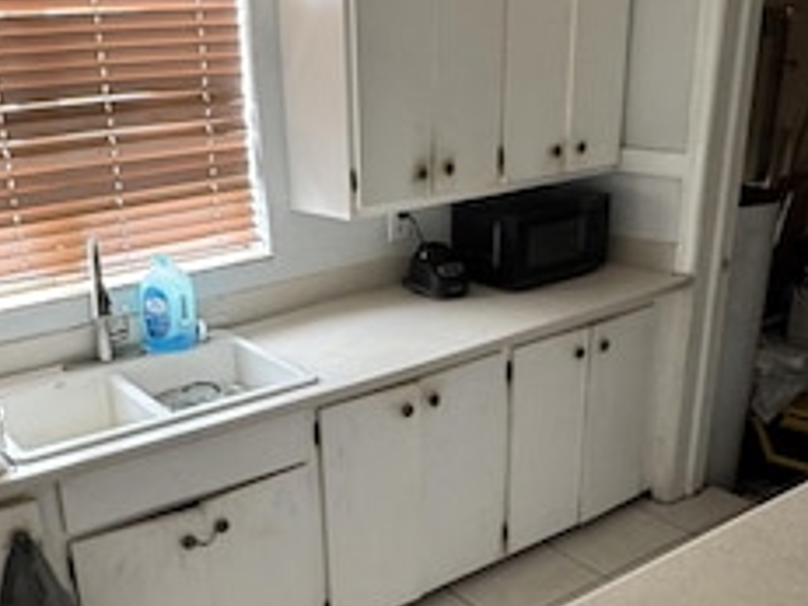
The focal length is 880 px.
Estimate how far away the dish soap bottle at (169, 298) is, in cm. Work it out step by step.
Edge pixels: (165, 256), (172, 352)
Physical size ≈ 26.2 cm
Size in pixels = sqrt((172 - 165)^2 + (352 - 256)^2) = 96 px
Depth = focal length * physical size / size in pixels = 880 * 26.2 / 96 = 240.2 cm
